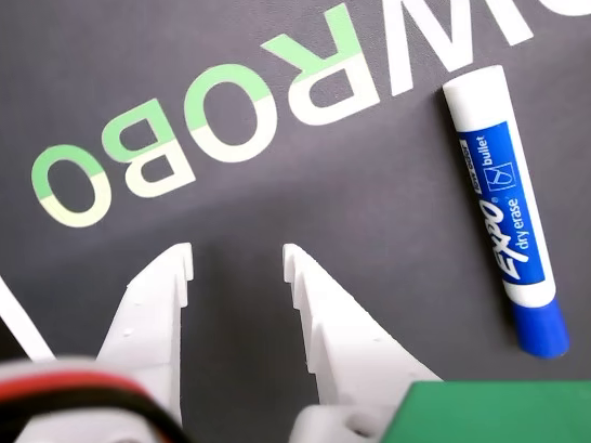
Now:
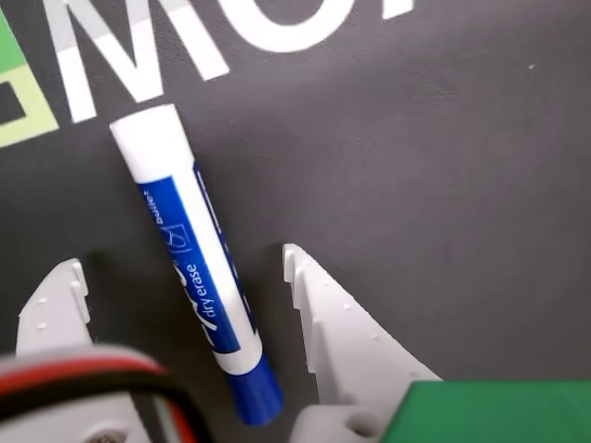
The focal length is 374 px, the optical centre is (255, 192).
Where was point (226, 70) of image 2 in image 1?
[531, 35]
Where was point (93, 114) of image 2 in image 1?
[410, 87]
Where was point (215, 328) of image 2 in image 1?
[526, 260]
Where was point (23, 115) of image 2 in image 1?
[352, 94]
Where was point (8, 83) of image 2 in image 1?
[343, 70]
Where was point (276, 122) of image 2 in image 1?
[572, 74]
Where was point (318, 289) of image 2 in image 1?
on the gripper
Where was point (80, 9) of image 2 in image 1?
[412, 3]
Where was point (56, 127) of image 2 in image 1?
[378, 101]
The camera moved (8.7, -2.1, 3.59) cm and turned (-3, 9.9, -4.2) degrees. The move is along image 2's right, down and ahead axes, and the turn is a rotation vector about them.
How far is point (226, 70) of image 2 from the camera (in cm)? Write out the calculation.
Same point in image 1: (531, 35)
Lens distortion: small
Without the rotation = (531, 35) rotated by (3, -9.9, 4.2) degrees = (456, 46)
Shift in x = 456 - 226 = 230 px
Pixels from centre = 456 - 255 = 201 px
Depth = (focal length * move right - pixels from centre * move ahead) / shift = (374 * 8.7 - 201 * 3.59) / 230 = (3253.8 - 721.59) / 230 = 2532.21 / 230 = 11.0 cm
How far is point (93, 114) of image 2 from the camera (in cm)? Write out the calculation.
Same point in image 1: (410, 87)
Lens distortion: small
Without the rotation = (410, 87) rotated by (3, -9.9, 4.2) degrees = (348, 81)
Shift in x = 348 - 93 = 255 px
Pixels from centre = 348 - 255 = 93 px
Depth = (focal length * move right - pixels from centre * move ahead) / shift = (374 * 8.7 - 93 * 3.59) / 255 = (3253.8 - 333.87) / 255 = 2919.93 / 255 = 11.5 cm
